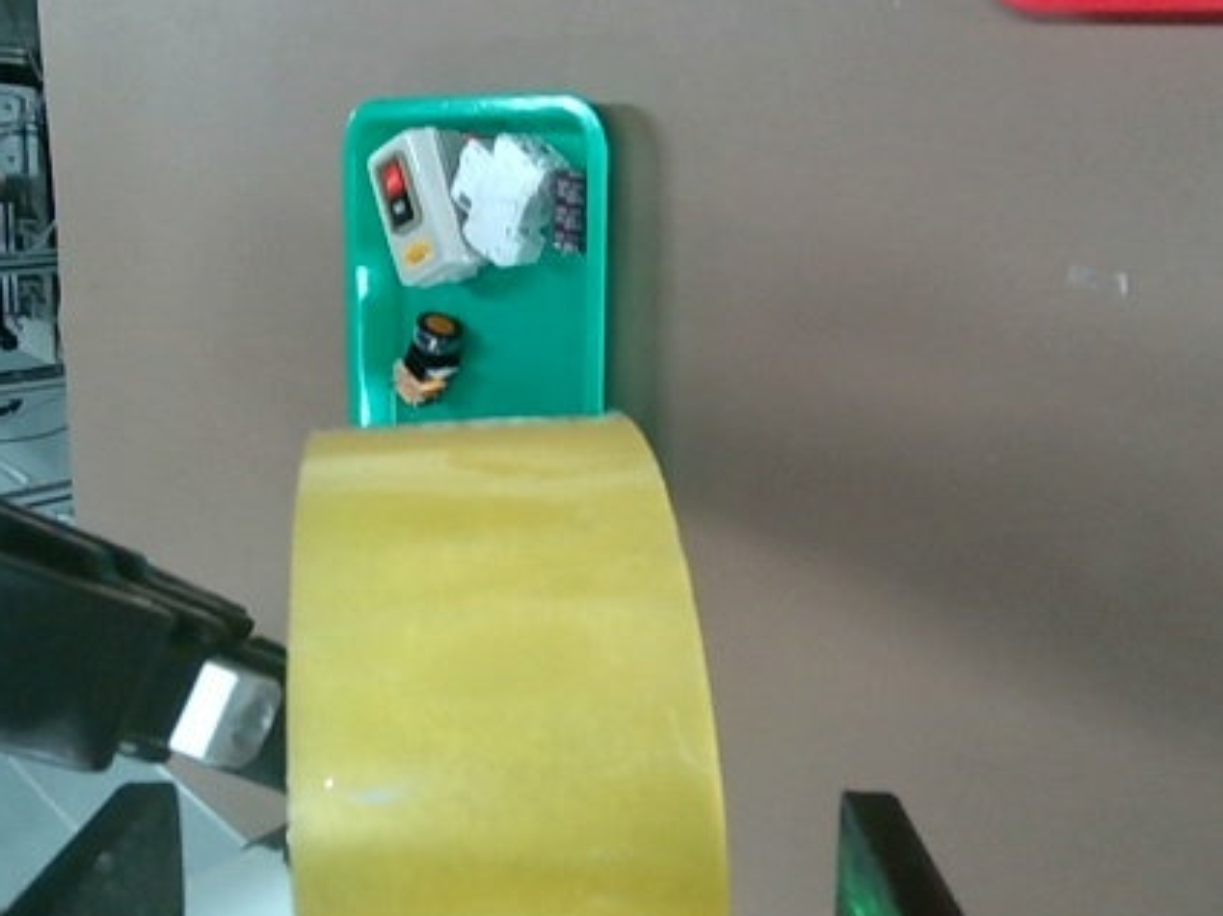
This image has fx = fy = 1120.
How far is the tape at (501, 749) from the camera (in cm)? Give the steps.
True size ≈ 5.1 cm
Edge pixels: (289, 776), (717, 754)
Size in the image = √((717 − 289)² + (776 − 754)²) = 429 px
Distance = focal length × true size ÷ size in the image = 1120 × 5.1 ÷ 429 = 13.3 cm
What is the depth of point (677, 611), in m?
0.143
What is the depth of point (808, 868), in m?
0.699
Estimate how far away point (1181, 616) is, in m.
0.526
